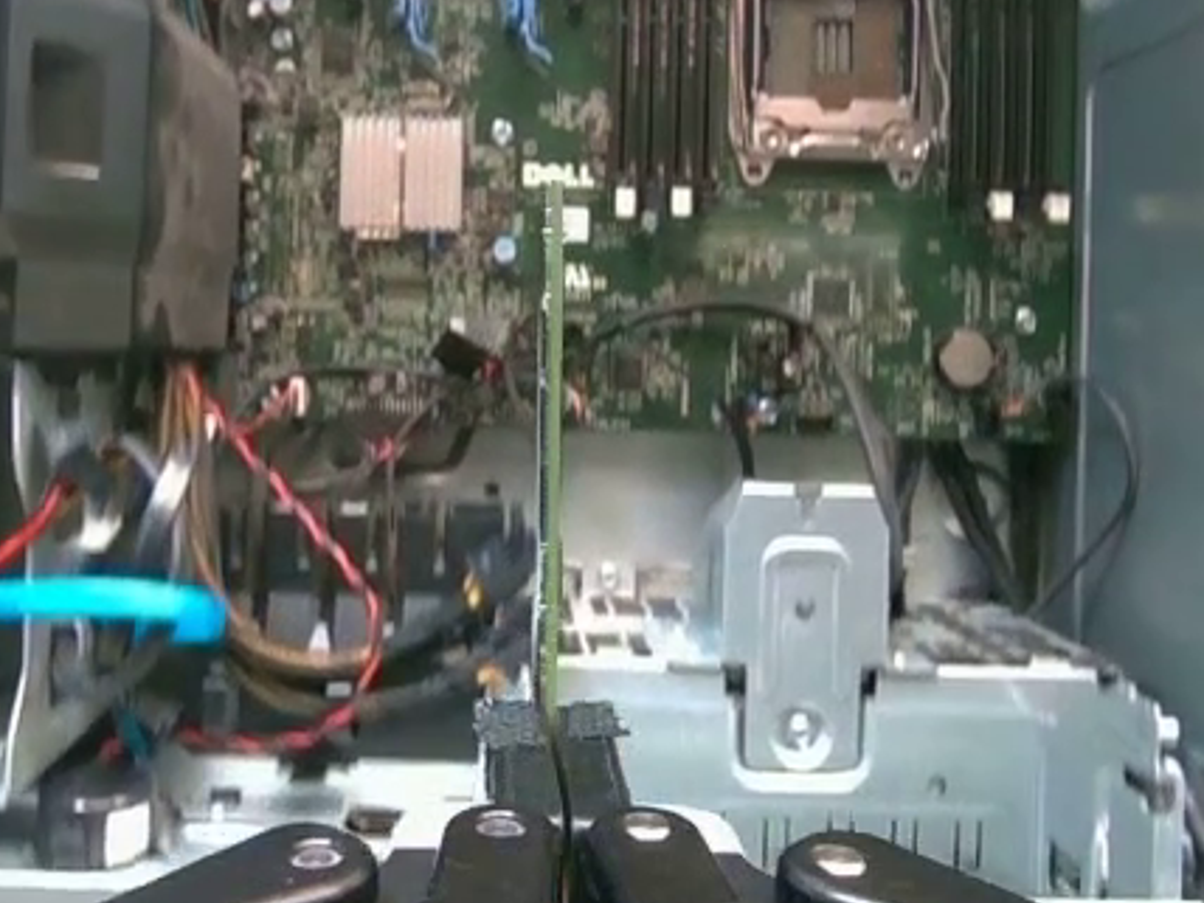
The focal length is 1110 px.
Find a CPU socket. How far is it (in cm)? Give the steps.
Pixel: (828, 4)
Edge pixels: (731, 44), (917, 50)
Span in pixels = sqrt((917 - 731)^2 + (50 - 44)^2) = 186 px
Physical span ≈ 6.9 cm
Distance from the camera = focal length * physical span / span in pixels = 1110 * 6.9 / 186 = 41.2 cm
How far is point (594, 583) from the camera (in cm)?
42.0
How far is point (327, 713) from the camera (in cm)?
31.7
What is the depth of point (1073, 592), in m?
0.40
